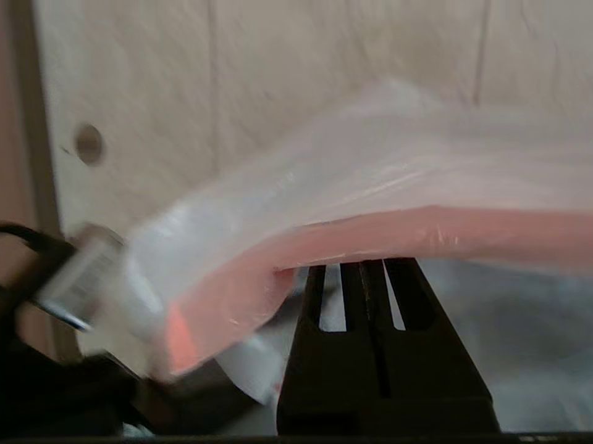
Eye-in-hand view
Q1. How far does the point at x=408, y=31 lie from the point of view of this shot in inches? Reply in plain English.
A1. Along the camera's viewing axis, the point at x=408, y=31 is 15.9 inches out.

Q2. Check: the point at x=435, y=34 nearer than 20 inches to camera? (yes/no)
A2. yes

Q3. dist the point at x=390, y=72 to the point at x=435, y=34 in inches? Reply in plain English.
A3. The distance from the point at x=390, y=72 to the point at x=435, y=34 is 2.3 inches.

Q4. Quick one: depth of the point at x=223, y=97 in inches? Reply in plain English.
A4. The distance from the camera to the point at x=223, y=97 is 19.9 inches.

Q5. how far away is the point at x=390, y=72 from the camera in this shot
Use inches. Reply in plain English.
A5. The distance from the camera to the point at x=390, y=72 is 16.4 inches.

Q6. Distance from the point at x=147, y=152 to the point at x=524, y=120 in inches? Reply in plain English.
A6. Measured in 3D, the distance from the point at x=524, y=120 to the point at x=147, y=152 is 18.7 inches.

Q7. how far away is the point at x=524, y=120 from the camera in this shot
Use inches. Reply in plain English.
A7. The depth of the point at x=524, y=120 is 14.7 inches.

